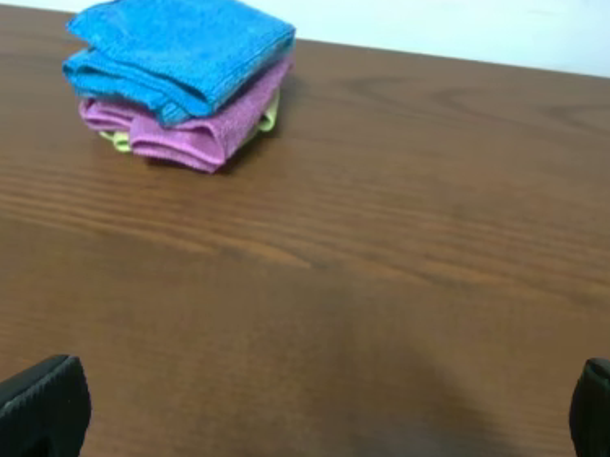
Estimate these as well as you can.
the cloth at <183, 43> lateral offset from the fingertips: Left: 103 millimeters.
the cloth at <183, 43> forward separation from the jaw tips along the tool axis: 316 millimeters.
